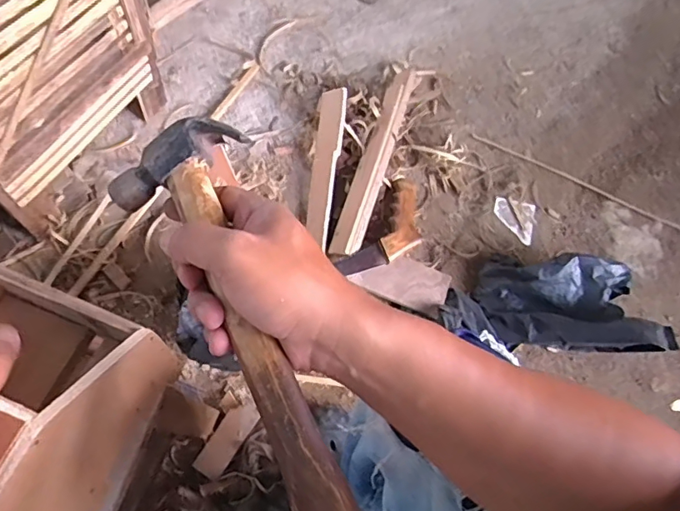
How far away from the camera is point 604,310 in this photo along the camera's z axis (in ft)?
2.602

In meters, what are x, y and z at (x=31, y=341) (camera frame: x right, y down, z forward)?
(-0.271, 0.076, 0.446)

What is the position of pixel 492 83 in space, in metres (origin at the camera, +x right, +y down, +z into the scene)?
(0.279, -0.313, 0.975)

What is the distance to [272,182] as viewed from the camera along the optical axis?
0.892m

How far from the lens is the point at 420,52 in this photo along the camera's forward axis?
1000 millimetres

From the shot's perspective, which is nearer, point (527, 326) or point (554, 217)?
point (527, 326)

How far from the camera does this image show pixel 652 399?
0.843 meters

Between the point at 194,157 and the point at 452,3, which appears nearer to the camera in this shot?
the point at 194,157

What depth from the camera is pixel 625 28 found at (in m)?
1.040

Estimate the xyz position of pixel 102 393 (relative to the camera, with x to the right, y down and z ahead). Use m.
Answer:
(-0.167, 0.096, 0.354)

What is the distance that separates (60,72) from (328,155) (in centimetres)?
39.9

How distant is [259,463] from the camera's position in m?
0.719

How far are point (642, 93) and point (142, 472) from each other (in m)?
1.075

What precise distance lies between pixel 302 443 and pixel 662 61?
1.102 metres

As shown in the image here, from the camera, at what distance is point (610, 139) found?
0.975 m

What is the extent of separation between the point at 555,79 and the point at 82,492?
3.248 feet

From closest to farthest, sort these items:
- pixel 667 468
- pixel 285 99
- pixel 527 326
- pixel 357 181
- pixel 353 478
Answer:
pixel 667 468
pixel 353 478
pixel 527 326
pixel 357 181
pixel 285 99

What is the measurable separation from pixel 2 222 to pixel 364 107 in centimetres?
61.4

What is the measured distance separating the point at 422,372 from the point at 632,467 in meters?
0.120

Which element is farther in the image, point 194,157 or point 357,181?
point 357,181

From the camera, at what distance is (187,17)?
98.4cm

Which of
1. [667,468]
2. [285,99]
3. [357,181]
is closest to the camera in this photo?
[667,468]

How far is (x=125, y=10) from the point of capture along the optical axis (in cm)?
71.6
